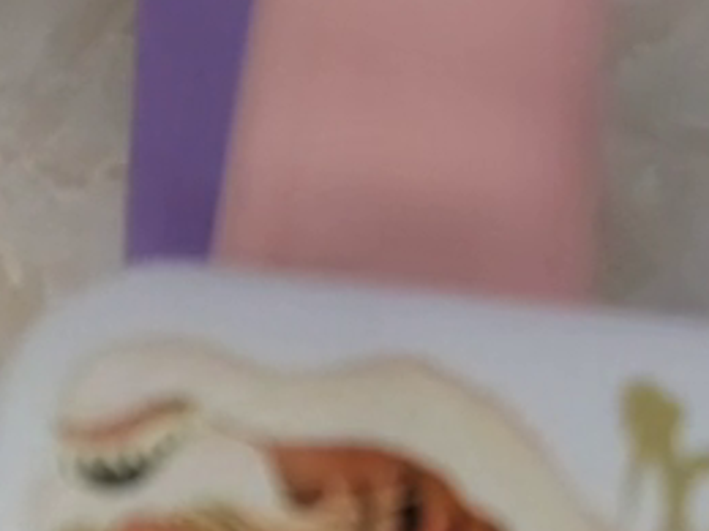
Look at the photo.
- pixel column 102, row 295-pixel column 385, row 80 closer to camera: Pixel column 102, row 295.
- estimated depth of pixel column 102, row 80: 34 cm.
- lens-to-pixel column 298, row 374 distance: 7 cm.
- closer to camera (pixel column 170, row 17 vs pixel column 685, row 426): Pixel column 685, row 426.
